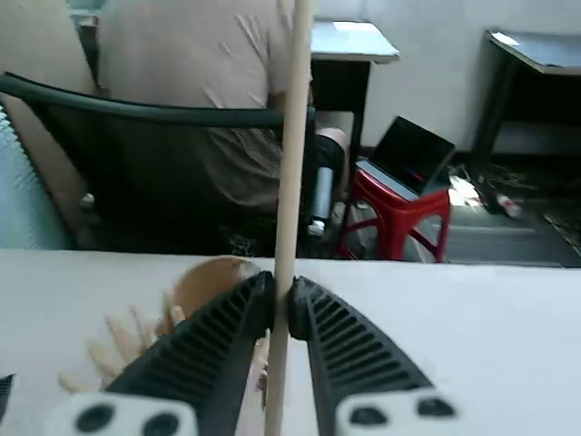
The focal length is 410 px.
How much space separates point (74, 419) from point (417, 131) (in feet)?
4.776

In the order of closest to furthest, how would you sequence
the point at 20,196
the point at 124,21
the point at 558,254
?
the point at 124,21 < the point at 20,196 < the point at 558,254

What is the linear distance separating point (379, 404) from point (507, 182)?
2678 millimetres

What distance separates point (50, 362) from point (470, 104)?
2.457 m

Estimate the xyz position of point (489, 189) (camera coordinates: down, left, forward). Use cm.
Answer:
(-16.8, -110.2, 238.3)

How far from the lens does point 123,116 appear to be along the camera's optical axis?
1.776ft

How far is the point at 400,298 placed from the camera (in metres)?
0.534

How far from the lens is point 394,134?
1.474 m

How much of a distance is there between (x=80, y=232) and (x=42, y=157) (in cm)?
34.3

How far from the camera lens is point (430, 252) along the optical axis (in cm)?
163.4

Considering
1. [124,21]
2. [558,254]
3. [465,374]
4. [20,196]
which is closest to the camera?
[465,374]

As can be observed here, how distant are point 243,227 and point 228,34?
35.7cm

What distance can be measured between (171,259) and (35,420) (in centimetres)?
24.2

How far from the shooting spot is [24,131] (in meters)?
1.179

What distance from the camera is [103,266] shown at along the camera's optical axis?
55.9 centimetres

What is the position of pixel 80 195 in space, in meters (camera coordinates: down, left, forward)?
(-0.080, 0.779, 1.459)

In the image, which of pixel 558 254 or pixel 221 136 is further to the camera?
pixel 558 254

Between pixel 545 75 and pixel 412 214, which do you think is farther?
pixel 545 75

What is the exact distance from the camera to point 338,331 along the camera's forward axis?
0.340ft

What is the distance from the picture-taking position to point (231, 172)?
2.445ft

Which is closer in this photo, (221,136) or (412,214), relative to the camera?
(221,136)

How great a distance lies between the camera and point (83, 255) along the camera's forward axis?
574 millimetres

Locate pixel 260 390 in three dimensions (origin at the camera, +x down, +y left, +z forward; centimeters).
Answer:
(17.4, 4.0, 41.7)
